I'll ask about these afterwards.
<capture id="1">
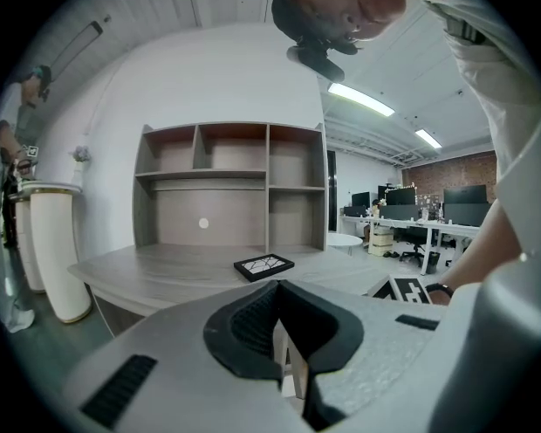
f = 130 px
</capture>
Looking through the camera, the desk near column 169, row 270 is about 33 cm away.
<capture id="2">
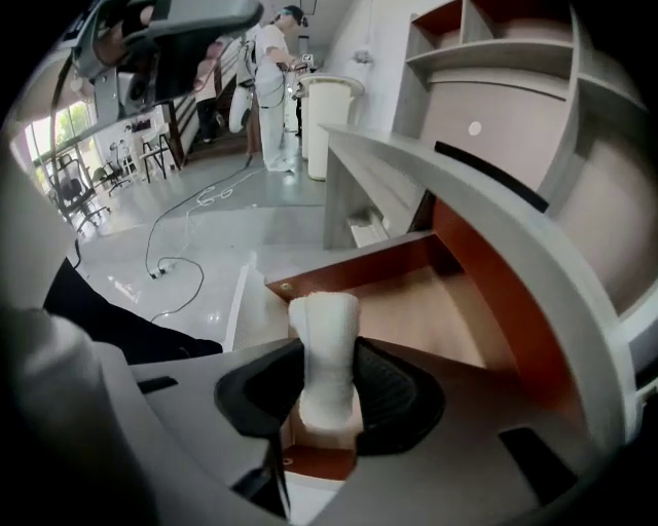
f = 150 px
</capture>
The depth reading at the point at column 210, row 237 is 82 cm.
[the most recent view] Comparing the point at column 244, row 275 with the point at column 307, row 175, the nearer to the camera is the point at column 244, row 275.
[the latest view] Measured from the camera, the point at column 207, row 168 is 130 cm away.
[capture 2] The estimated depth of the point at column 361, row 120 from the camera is 107 cm.
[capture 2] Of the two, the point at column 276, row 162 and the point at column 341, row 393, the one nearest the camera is the point at column 341, row 393.
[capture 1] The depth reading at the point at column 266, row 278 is 33 cm.
